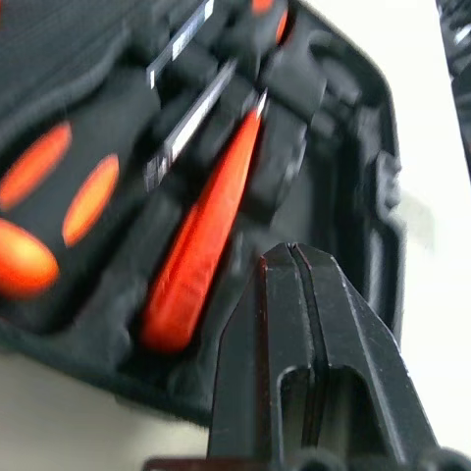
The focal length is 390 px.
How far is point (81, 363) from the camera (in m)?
0.08
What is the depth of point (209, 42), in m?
0.17
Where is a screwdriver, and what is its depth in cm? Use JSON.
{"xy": [178, 294], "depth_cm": 10.2}
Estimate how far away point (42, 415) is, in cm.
9.1
